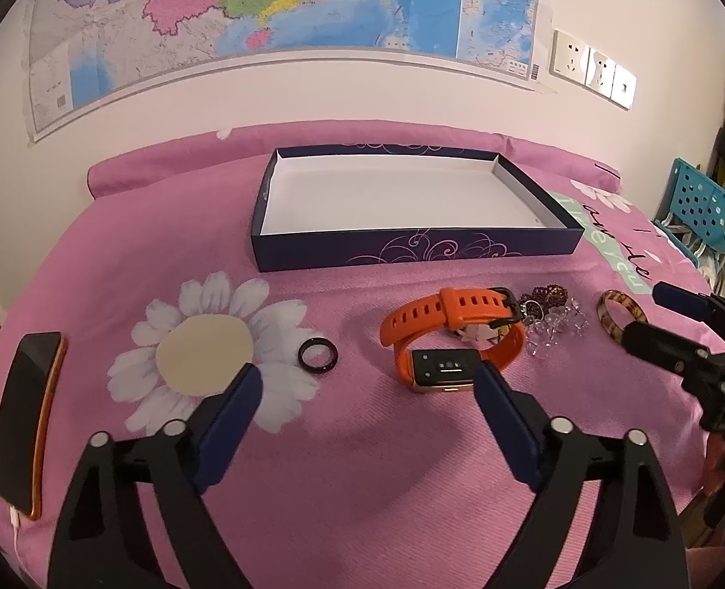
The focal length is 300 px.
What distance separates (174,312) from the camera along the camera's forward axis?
0.175 meters

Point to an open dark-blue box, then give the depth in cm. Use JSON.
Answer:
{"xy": [413, 253], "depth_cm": 21.8}

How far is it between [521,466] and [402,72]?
0.446 m

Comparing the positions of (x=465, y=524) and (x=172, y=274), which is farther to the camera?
(x=172, y=274)

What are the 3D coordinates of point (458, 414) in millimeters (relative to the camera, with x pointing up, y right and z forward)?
(-62, 49, 140)

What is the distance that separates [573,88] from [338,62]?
41.3 centimetres

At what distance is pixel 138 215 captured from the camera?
0.855ft

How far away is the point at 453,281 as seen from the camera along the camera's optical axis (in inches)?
8.32

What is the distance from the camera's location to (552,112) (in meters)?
0.373

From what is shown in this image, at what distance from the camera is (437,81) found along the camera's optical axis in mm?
343

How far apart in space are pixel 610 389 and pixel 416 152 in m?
0.326

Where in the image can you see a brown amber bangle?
[623, 312]

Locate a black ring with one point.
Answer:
(317, 355)

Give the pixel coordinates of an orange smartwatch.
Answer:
(455,333)

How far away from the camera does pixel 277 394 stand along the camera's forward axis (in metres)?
0.144

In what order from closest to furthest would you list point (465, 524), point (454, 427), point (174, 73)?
point (465, 524) < point (454, 427) < point (174, 73)

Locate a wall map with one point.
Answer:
(267, 29)

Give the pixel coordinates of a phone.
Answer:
(27, 423)

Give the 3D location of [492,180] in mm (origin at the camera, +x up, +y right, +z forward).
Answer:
(150, 171, 348)

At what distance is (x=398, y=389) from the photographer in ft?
0.494

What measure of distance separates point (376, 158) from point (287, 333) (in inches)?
10.00

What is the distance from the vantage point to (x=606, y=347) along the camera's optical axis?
16.8 centimetres
